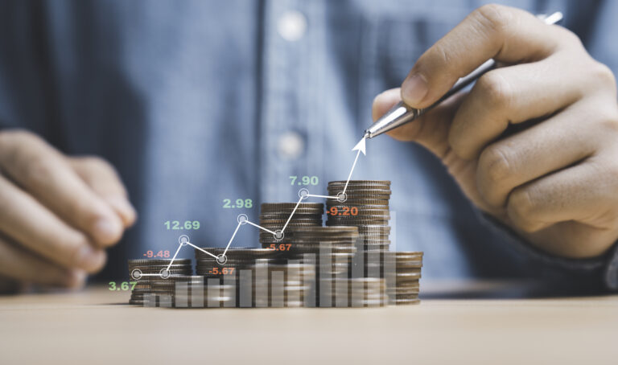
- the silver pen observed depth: 0.396 m.
